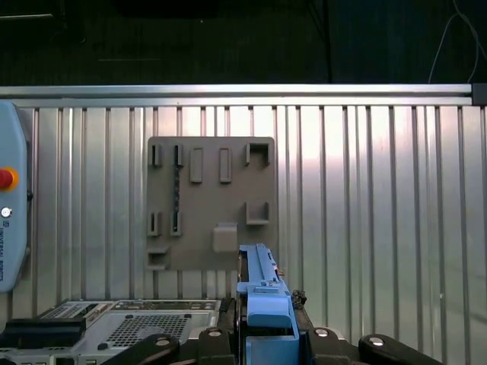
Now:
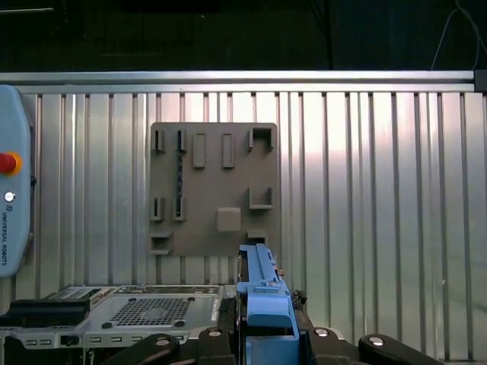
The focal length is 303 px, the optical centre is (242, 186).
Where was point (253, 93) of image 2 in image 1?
[251, 106]
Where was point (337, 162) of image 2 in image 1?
[334, 176]
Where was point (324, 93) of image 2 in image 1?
[322, 106]
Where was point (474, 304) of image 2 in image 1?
[472, 315]
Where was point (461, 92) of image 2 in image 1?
[459, 105]
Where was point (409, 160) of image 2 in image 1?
[406, 172]
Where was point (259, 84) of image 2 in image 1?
[256, 97]
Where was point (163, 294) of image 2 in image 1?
[160, 311]
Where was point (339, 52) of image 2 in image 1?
[338, 57]
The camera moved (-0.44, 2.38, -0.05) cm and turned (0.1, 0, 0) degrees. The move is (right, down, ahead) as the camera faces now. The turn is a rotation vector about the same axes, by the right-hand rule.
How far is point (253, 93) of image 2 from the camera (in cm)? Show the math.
Match in image 1: (251, 106)
Lens distortion: small
With the camera's turn undone = (251, 106) rotated by (-0.1, 0, 0) degrees = (251, 107)
Shift in y = 107 - 93 = 14 px
Pixels from centre = 107 - 186 = -79 px
Depth = (focal length * move down - pixels from centre * move ahead) / shift = (303 * 2.38 - (-79) * (-0.05)) / 14 = (721.14 - 3.95) / 14 = 717.19 / 14 = 51.2 cm
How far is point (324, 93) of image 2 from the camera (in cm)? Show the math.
Match in image 1: (322, 106)
Lens distortion: small
With the camera's turn undone = (322, 106) rotated by (-0.1, 0, 0) degrees = (322, 107)
Shift in y = 107 - 93 = 14 px
Pixels from centre = 107 - 186 = -79 px
Depth = (focal length * move down - pixels from centre * move ahead) / shift = (303 * 2.38 - (-79) * (-0.05)) / 14 = (721.14 - 3.95) / 14 = 717.19 / 14 = 51.2 cm
